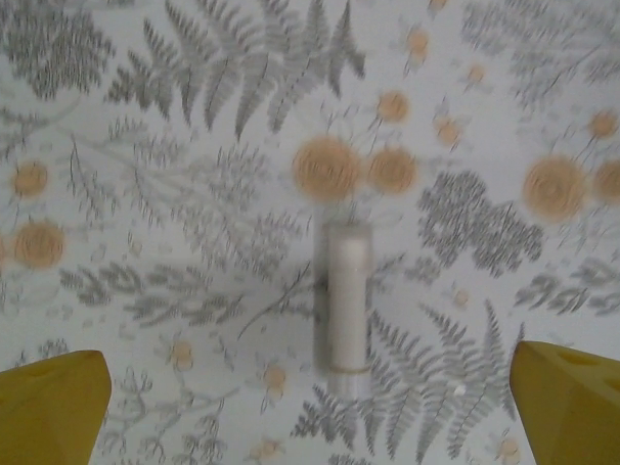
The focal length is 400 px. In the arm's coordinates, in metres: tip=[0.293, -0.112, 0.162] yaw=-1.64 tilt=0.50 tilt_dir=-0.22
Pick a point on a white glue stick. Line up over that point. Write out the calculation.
White glue stick: at (351, 240)
Going straight down, the gripper lands at: (283, 288)
Gap right in the image ≈ 0.037 m
Gap up in the image ≈ 0.029 m
Image right, in the arm's axes = (cos(yaw), sin(yaw)) = (cos(-1.64), sin(-1.64)) = (-0.069, -0.998)
Image up, in the arm's axes = (-sin(yaw), cos(yaw)) = (0.998, -0.069)
Move = gap right * image right + gap up * image up = 0.037 * (-0.069, -0.998) + 0.029 * (0.998, -0.069) = (0.026, -0.039) m
New position = tip + move = (0.293, -0.112) + (0.026, -0.039) = (0.319, -0.151) m
Distance to move = sqrt(0.026^2 + (-0.039)^2) = 0.047 m
Already lined up (within 0.02 m)? 0.047 >= 0.02, so no
